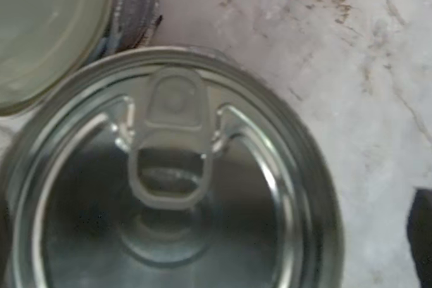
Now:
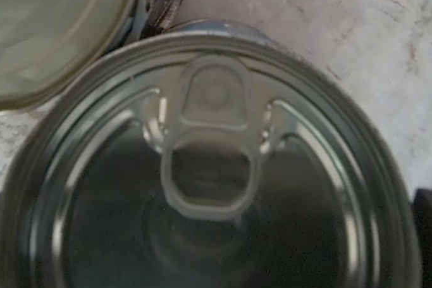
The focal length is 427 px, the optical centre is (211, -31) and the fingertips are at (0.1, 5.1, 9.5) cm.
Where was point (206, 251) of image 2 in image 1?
[165, 239]
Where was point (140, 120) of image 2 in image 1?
[111, 124]
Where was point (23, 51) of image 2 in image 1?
[12, 66]
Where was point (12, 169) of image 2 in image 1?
[1, 165]
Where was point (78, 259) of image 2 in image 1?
[55, 247]
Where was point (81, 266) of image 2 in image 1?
[57, 253]
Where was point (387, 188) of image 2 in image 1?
[318, 179]
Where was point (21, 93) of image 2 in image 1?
[9, 103]
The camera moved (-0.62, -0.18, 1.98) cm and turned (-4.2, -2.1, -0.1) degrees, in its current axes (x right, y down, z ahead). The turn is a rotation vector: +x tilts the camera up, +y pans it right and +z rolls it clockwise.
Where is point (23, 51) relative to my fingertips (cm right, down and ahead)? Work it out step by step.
Same point in image 1: (12, 66)
Lens distortion: small, but non-square pixels can throw off triangulation
Estimated depth: about 9.4 cm
Right of the camera = (x - centre x) * depth / focal length = (23 - 211) * 9.4 / 427 = -4.1 cm
Down from the camera = (y - centre y) * depth / focal length = (51 - (-31)) * 9.4 / 427 = 1.8 cm
Offset = (right, down, depth) - fingertips = (-4.1, 1.8, 9.4) - (0.1, 5.1, 9.5) = (-4.2, -3.3, -0.1) cm
Is that point where the fingertips would close? no
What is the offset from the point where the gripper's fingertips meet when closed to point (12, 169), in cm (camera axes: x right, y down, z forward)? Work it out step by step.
Same point in image 1: (1, 165)
Lens distortion: small
Without the rotation = (1, 165) rotated by (4.2, 2.1, 0.1) degrees = (26, 125)
Shift in y = 125 - 169 = -44 px
Pixels from centre = 125 - (-31) = 156 px
Depth = (focal length * move down - pixels from centre * move ahead) / shift = (427 * (-0.18) - 156 * 1.98) / (-44) = (-76.86 - 308.88) / (-44) = -385.74 / (-44) = 8.8 cm
Right of the camera: about -4.1 cm
Down from the camera: about 3.8 cm
Offset = (right, down, depth) - fingertips = (-4.1, 3.8, 8.8) - (0.1, 5.1, 9.5) = (-4.2, -1.3, -0.7) cm
Is that point where the fingertips would close? maybe
